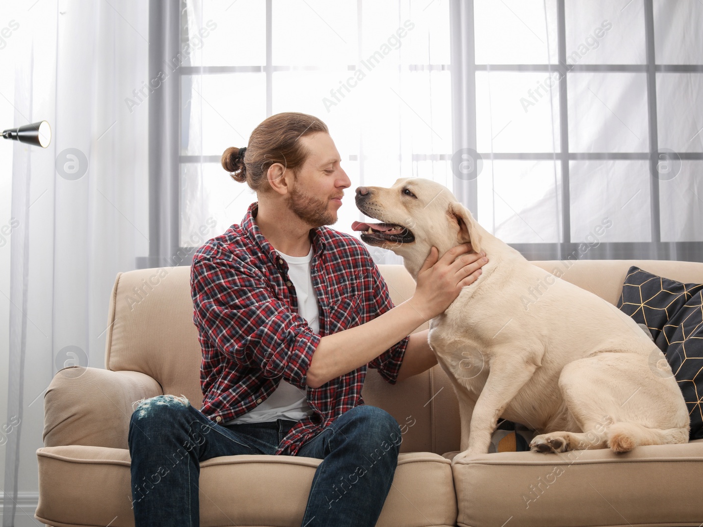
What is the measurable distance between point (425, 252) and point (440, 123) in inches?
54.0

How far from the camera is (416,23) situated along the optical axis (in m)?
2.82

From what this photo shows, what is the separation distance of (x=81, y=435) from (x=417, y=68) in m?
2.20

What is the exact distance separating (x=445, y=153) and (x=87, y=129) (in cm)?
177

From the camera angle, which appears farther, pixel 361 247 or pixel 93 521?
pixel 361 247

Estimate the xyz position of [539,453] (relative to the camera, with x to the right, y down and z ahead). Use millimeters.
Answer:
(455, 460, 1343)

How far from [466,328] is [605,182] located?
1.74 m

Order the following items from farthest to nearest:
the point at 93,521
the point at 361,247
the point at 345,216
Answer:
1. the point at 345,216
2. the point at 361,247
3. the point at 93,521

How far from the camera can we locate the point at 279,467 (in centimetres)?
133

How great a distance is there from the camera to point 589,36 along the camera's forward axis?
9.47 ft

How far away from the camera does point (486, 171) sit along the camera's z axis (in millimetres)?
2812

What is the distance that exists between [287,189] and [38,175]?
172 cm

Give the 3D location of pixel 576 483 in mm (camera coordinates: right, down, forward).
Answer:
(524, 511, 1287)

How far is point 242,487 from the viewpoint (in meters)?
1.32

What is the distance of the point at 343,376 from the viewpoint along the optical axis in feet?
5.26

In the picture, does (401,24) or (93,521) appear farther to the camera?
(401,24)

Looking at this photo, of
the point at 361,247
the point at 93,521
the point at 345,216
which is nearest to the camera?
the point at 93,521

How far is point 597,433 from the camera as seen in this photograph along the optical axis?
1.38 metres

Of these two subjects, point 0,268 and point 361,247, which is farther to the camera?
point 0,268

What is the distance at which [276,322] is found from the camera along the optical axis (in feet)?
4.64

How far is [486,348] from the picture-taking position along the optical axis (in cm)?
154

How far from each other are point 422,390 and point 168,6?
229 cm

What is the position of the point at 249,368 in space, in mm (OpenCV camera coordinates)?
(-279, 286, 1540)
